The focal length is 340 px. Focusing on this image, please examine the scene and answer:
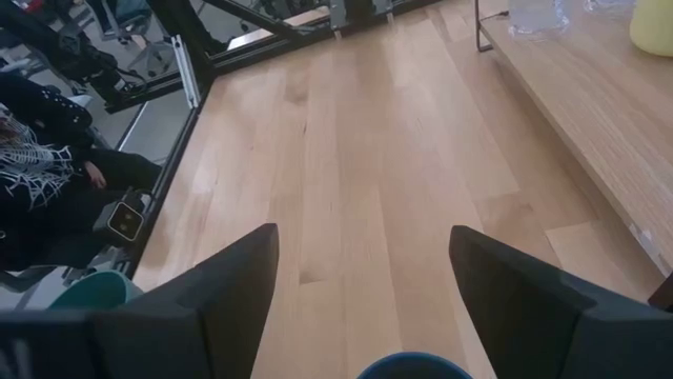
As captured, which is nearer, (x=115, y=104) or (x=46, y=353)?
(x=46, y=353)

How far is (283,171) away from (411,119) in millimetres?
188

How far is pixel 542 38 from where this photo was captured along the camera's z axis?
405mm

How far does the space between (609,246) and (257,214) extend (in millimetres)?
361

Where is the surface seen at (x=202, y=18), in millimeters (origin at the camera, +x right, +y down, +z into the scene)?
(-286, -365, 730)

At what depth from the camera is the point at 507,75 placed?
1.475 feet

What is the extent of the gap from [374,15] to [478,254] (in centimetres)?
67.6

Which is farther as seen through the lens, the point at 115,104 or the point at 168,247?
the point at 115,104

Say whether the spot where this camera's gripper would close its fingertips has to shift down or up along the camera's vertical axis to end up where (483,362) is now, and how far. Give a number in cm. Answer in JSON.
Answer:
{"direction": "down", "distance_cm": 11.2}

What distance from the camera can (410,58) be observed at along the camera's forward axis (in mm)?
554

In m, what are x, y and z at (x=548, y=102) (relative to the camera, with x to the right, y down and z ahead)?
(0.215, -0.085, 0.339)

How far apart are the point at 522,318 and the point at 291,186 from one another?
1.273 feet

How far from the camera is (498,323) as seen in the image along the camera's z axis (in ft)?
0.266

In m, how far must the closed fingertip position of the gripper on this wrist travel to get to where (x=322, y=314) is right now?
0.233

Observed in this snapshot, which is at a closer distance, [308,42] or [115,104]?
[308,42]

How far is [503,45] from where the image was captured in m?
0.422

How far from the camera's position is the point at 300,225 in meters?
0.399

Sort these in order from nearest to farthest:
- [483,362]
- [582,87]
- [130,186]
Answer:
[483,362], [582,87], [130,186]

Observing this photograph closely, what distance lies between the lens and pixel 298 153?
19.22 inches

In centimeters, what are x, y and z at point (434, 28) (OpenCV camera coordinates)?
(17.5, -27.5, 58.9)

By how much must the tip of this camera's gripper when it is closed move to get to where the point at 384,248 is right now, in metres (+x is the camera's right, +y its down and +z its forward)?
(0.039, 0.044, 0.232)

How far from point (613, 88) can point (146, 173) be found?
64.1 centimetres

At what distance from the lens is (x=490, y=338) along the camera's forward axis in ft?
0.278

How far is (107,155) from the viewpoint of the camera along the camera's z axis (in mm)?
533

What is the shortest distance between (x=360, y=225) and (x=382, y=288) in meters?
0.078

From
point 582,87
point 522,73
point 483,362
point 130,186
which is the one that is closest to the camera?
point 483,362

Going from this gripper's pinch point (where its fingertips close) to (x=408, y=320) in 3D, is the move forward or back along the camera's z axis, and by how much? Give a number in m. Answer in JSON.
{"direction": "forward", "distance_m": 0.180}
